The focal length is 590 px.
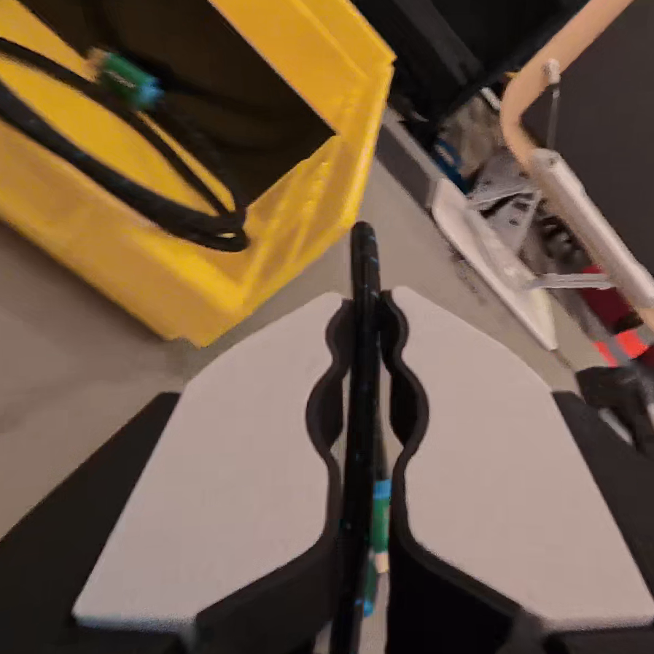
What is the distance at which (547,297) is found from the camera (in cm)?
80.9

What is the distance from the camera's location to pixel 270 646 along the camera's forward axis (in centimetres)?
7.0

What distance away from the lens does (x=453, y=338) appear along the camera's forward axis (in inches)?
4.19

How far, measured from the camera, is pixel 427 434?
8.5cm

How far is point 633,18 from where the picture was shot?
54.4 cm

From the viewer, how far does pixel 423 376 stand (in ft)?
0.318

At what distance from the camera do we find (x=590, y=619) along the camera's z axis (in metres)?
0.060

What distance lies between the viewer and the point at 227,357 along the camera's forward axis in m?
0.105
